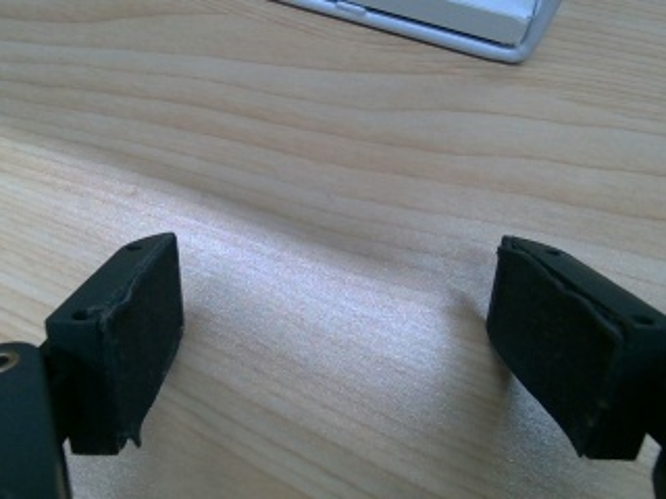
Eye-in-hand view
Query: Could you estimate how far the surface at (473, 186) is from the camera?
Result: Roughly 5.1 in.
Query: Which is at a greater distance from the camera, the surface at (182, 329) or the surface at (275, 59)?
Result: The surface at (275, 59).
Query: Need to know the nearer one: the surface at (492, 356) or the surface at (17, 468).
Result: The surface at (17, 468).
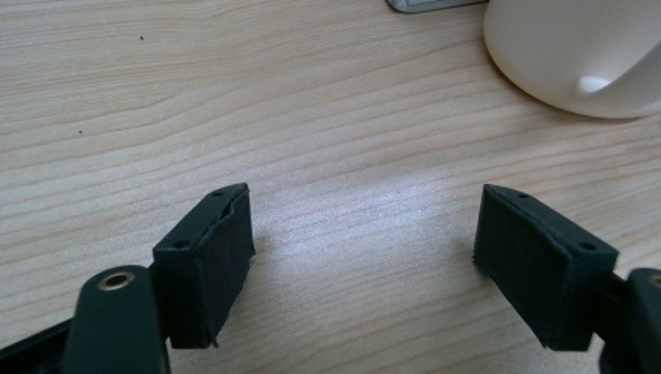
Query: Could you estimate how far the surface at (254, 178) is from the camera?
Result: Roughly 4.7 in.
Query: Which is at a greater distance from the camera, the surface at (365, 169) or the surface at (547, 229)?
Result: The surface at (365, 169).
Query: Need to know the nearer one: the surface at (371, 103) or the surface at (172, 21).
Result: The surface at (371, 103).
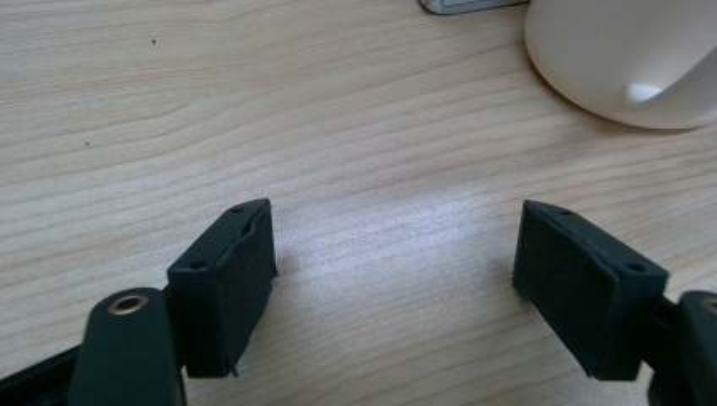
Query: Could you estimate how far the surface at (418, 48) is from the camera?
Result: Roughly 6.0 in.
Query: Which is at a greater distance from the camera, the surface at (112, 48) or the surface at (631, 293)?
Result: The surface at (112, 48).
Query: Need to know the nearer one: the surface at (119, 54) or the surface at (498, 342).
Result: The surface at (498, 342).
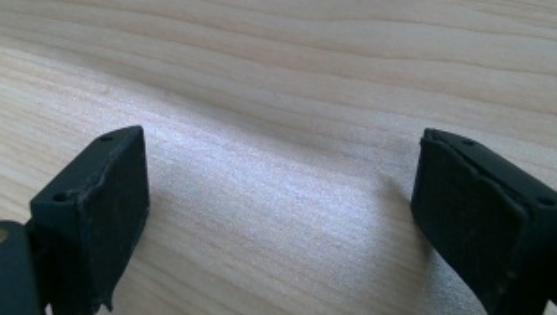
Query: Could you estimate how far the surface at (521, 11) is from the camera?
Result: Roughly 5.8 in.
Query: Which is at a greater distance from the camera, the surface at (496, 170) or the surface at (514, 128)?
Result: The surface at (514, 128).
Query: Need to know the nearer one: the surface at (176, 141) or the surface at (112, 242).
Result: The surface at (112, 242).
